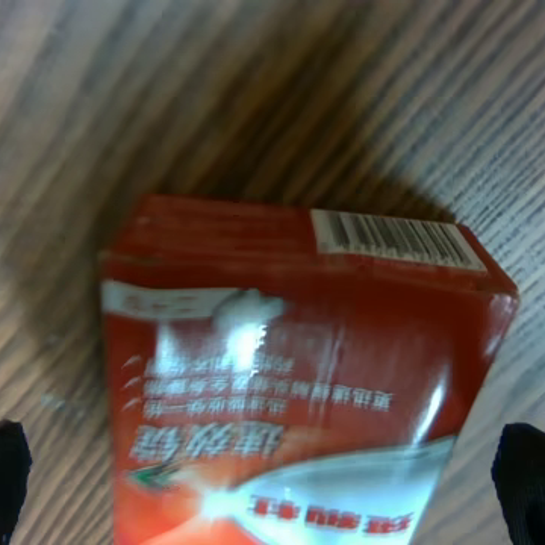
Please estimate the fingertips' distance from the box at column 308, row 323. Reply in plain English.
Close to 30 mm.
